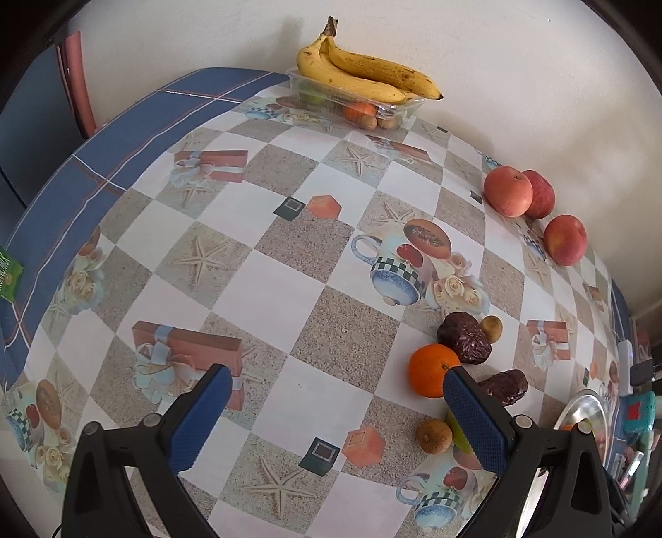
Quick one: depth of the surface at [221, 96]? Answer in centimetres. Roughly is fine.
The camera sees the surface at [221, 96] at a depth of 30 cm.

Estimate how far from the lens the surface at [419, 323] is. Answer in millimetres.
The distance between the lens and the surface at [419, 323] is 199 mm.

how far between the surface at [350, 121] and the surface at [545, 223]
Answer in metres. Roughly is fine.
The surface at [350, 121] and the surface at [545, 223] are 0.37 m apart.

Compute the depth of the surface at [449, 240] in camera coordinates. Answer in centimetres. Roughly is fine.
The range from the camera to the surface at [449, 240] is 24 cm.

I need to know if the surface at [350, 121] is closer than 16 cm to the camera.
No.

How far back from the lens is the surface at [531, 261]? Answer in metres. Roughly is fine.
The depth of the surface at [531, 261] is 0.25 m.

